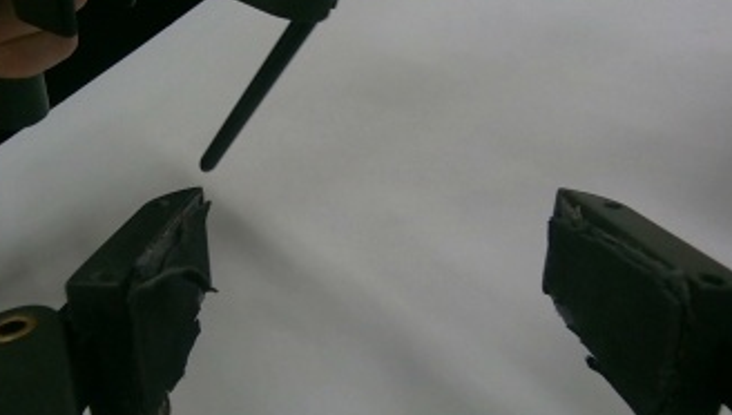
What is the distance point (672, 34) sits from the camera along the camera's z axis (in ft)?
0.802

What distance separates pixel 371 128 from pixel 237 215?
8.8cm

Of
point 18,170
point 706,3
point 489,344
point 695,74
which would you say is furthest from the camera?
point 18,170

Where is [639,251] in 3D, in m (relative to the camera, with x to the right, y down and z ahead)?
(0.042, 0.007, 0.078)

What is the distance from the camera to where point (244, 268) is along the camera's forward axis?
0.770ft

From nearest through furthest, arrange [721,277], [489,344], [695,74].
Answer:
[721,277]
[489,344]
[695,74]

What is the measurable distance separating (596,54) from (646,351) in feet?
0.706

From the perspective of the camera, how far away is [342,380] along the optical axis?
0.186 meters

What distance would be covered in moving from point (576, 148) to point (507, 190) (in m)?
0.036

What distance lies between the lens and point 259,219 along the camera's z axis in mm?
252

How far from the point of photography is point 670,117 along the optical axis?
215mm

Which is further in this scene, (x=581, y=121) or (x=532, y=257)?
(x=581, y=121)

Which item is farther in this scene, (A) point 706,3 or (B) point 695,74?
(A) point 706,3

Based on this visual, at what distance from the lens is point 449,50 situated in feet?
0.956

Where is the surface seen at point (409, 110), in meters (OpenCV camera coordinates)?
(0.023, -0.054, 0.269)

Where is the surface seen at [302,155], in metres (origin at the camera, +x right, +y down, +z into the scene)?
(-0.037, -0.030, 0.274)

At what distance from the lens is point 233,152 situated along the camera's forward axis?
294mm

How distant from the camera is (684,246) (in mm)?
79

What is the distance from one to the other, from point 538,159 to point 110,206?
9.94 inches

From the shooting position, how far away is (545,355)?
17.0 centimetres

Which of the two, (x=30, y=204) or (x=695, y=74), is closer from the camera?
(x=695, y=74)

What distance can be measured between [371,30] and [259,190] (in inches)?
5.72
